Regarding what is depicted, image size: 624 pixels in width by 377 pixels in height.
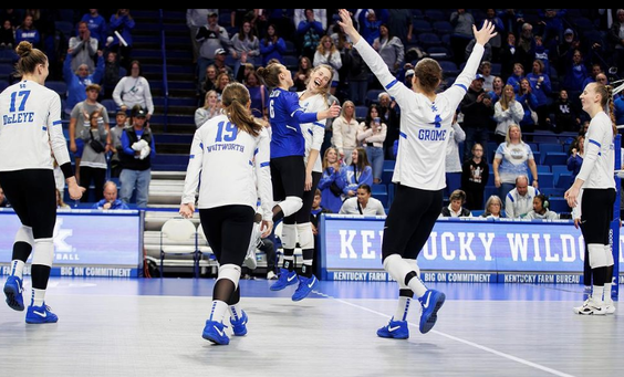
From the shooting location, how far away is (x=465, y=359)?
21.4ft

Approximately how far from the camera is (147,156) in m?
17.1

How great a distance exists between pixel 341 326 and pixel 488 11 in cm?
1642

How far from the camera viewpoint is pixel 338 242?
1524 cm

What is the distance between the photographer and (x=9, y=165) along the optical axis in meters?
8.17

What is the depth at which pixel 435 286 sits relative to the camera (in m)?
14.0

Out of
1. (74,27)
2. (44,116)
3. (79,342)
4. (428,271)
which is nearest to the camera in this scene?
(79,342)

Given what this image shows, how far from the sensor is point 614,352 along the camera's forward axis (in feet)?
23.3

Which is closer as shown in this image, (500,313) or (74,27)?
(500,313)

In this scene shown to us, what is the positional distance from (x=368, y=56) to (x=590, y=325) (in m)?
3.67

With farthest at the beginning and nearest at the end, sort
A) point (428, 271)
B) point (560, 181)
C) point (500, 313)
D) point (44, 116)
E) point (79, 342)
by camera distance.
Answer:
point (560, 181)
point (428, 271)
point (500, 313)
point (44, 116)
point (79, 342)

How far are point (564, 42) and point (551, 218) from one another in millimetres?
9123

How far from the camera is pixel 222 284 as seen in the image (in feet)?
23.0

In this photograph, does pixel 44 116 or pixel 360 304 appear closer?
pixel 44 116

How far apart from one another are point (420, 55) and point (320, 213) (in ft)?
25.1

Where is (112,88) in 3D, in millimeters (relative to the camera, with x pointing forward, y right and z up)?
(20831, -4610, 2299)

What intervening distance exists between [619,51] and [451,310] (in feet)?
51.7

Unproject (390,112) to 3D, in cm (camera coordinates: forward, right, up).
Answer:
(1887, 163, 160)

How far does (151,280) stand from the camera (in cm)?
1425

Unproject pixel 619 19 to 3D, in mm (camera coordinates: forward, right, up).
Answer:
(24344, 8289, 4570)

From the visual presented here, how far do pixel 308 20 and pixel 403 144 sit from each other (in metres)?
14.2

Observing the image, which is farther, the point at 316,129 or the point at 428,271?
the point at 428,271

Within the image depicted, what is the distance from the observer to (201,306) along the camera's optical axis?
1002cm
